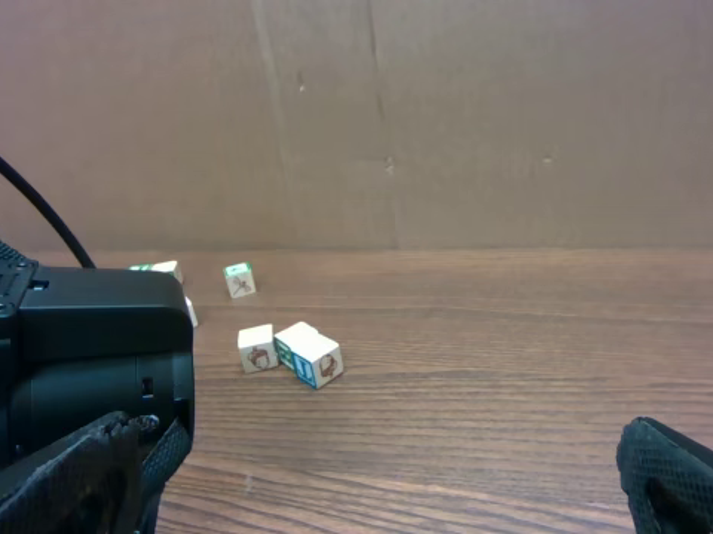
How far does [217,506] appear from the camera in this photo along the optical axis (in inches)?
12.50

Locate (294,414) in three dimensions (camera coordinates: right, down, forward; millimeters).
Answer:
(-48, 117, 386)

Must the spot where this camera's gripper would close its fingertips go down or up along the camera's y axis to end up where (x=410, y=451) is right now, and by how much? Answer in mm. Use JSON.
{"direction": "down", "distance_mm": 94}

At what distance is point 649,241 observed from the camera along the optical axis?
1.798 ft

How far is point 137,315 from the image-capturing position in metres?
0.162

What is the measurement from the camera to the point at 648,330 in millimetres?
411

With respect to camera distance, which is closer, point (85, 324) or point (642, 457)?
point (642, 457)

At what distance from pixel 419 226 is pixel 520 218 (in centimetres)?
13.0

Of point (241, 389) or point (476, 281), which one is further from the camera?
point (476, 281)

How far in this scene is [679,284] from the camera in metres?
0.472

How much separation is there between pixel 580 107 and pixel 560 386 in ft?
1.047

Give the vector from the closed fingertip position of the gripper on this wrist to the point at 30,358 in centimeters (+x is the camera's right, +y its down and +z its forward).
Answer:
(-10.7, -0.6, 6.0)

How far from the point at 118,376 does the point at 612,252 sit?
0.552 meters

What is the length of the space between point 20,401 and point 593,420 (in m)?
0.330

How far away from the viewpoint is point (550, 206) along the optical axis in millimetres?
570

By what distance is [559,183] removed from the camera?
0.554 meters

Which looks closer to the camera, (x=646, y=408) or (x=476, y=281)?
(x=646, y=408)

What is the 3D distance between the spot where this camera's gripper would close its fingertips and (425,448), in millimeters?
259

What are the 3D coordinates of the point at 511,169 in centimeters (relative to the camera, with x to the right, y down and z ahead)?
(18.7, -11.7, 56.5)

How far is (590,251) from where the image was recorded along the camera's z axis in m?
0.567

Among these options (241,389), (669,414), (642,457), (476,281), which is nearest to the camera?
(642,457)

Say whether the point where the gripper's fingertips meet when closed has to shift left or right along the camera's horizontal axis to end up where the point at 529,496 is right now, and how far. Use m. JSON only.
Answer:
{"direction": "right", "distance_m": 0.099}

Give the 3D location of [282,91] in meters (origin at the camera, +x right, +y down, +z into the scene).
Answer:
(-0.091, -0.222, 0.614)

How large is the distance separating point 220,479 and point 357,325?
0.662 ft

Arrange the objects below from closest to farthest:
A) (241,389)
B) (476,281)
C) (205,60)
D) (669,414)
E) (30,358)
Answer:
(30,358) → (669,414) → (241,389) → (476,281) → (205,60)

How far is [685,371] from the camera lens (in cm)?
35.6

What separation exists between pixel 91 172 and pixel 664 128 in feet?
2.628
